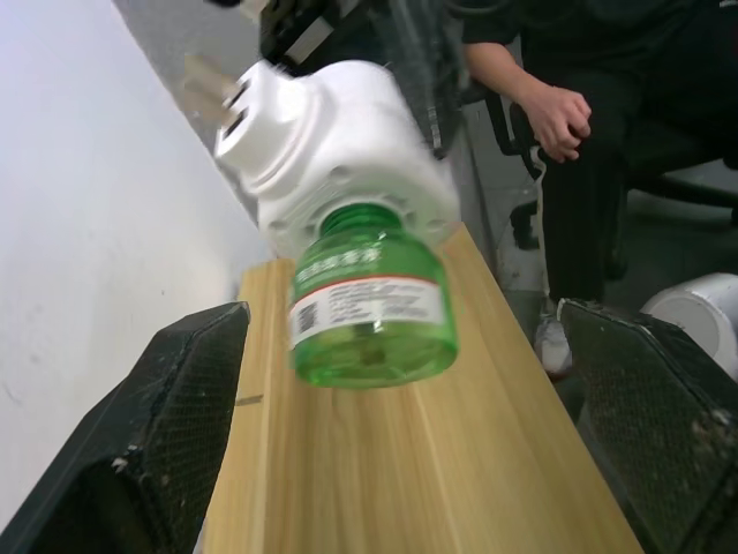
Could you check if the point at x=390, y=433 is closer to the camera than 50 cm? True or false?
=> True
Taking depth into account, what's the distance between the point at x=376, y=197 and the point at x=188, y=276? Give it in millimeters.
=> 445 mm
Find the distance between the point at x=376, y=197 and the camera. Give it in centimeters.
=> 11.7 cm
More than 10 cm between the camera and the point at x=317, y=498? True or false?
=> True
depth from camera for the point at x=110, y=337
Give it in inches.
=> 14.1 in
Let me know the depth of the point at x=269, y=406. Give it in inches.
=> 16.5 in
